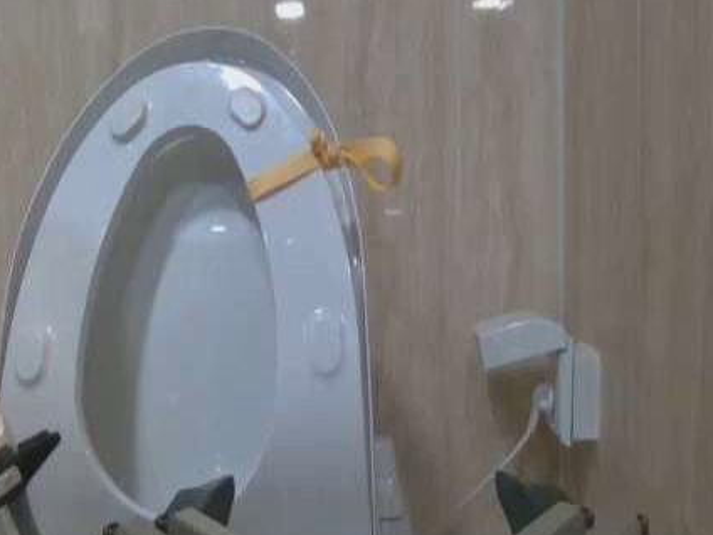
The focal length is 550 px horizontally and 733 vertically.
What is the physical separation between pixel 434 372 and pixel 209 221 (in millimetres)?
393

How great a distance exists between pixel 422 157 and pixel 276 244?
0.382 meters

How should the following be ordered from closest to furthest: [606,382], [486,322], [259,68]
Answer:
[259,68]
[606,382]
[486,322]

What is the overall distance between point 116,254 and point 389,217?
16.18 inches

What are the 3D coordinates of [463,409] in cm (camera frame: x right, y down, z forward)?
(15.8, 15.9, 80.2)

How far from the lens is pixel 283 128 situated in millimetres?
513

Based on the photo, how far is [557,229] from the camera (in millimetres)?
799

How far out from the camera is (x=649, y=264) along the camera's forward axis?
1.826 feet

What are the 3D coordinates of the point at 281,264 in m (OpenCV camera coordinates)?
(-0.067, -0.001, 0.486)

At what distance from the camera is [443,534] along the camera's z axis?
0.799 metres

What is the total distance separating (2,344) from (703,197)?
0.641 m

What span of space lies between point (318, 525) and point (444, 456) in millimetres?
383

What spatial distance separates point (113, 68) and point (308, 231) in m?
0.549

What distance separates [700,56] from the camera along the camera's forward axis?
18.96 inches

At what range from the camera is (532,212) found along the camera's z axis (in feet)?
2.625

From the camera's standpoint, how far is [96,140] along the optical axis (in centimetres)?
53.8

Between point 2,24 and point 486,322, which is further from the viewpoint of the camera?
point 2,24

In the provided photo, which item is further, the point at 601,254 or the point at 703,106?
the point at 601,254

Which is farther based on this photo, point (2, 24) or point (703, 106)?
point (2, 24)

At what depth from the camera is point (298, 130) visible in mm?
511

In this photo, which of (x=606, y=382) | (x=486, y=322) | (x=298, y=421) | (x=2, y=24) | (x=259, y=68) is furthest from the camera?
(x=2, y=24)

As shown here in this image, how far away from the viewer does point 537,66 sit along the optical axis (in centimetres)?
80.9

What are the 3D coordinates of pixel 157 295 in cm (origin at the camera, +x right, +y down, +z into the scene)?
(-20.7, 2.2, 55.9)
